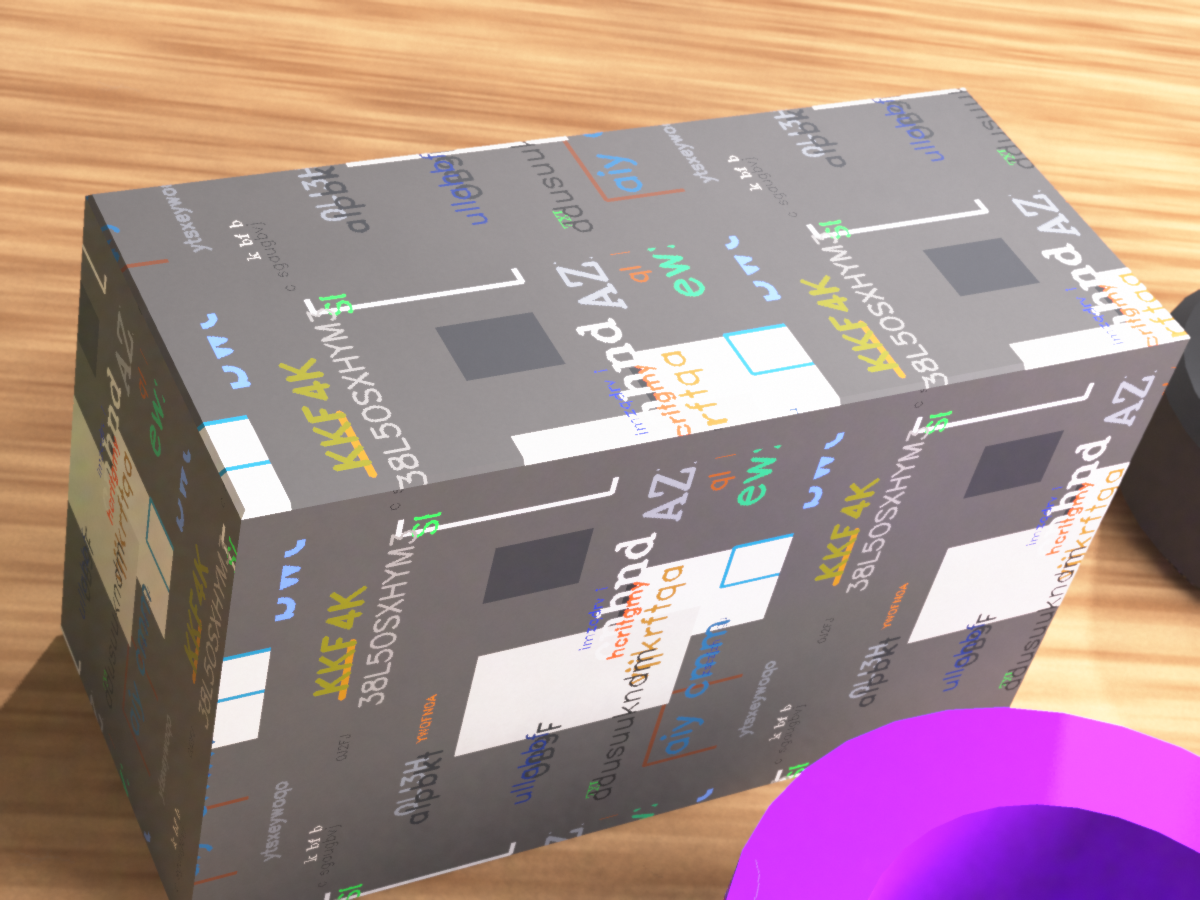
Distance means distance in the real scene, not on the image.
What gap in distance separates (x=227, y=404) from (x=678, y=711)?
0.106 meters

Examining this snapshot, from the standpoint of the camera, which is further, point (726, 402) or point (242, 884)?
point (242, 884)

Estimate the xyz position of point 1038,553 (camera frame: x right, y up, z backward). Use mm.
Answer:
(76, -18, -398)

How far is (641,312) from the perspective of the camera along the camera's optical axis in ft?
1.137

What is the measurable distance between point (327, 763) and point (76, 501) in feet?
0.224

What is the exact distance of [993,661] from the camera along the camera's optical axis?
0.418 m

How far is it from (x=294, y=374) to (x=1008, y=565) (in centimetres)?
13.9

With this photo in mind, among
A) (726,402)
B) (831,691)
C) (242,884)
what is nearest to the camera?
(726,402)

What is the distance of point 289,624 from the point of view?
0.320m

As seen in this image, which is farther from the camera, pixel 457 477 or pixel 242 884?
pixel 242 884

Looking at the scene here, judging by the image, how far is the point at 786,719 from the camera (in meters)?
0.399

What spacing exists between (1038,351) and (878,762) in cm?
6.9

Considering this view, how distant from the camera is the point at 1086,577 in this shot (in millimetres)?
471

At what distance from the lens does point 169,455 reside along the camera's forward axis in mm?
325

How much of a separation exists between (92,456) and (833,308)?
12.0 cm

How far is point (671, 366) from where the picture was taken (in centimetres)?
33.9

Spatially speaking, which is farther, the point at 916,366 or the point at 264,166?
the point at 264,166

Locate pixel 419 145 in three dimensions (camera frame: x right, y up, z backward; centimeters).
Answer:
(-4.2, 7.1, -53.4)

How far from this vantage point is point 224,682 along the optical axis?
322 millimetres

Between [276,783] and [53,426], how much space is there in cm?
12.7

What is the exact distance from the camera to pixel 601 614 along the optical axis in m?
0.352

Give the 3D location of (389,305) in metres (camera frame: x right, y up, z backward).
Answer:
(-0.031, 0.021, -0.336)

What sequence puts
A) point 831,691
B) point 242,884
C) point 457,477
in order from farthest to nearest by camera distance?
1. point 831,691
2. point 242,884
3. point 457,477
